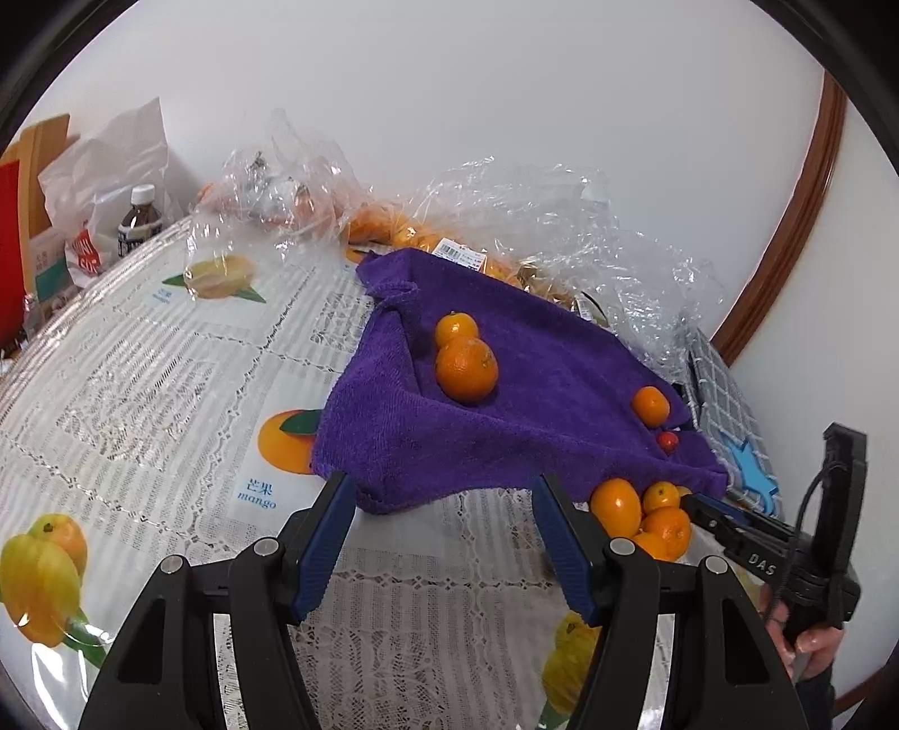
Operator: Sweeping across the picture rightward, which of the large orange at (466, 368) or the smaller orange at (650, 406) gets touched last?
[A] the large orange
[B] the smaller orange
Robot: B
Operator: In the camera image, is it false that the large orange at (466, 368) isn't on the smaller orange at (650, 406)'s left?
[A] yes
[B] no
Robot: A
